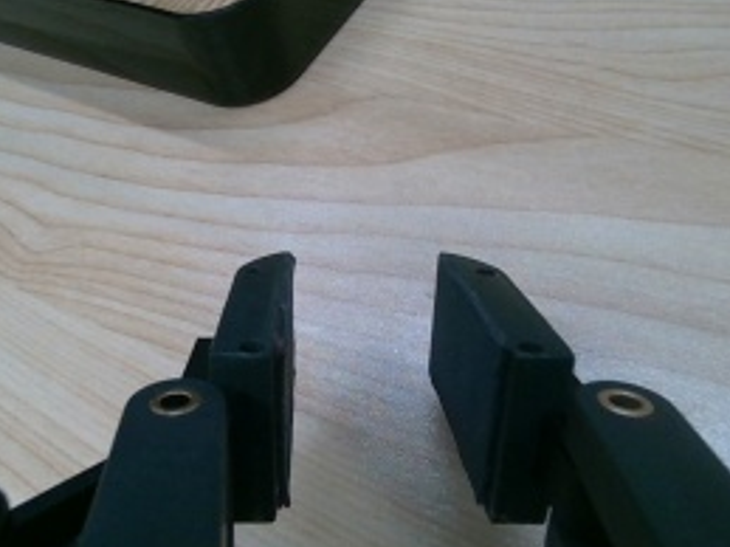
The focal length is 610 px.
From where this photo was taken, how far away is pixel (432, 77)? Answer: 16.5 cm
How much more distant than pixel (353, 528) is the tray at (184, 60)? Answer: 5.4 cm
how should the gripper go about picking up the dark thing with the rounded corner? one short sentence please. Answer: move over to it, pinch its raised rim between the fingers and lift slowly so it stays level.
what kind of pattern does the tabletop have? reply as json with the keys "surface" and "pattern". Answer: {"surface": "tabletop", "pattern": "wavy wood grain"}
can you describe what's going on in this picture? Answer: a dark two-fingered gripper is held open over a pale wooden surface, with nothing between its fingers. the rounded corner of a dark, tray-like object pokes in at the top left. the rest of the surface is bare.
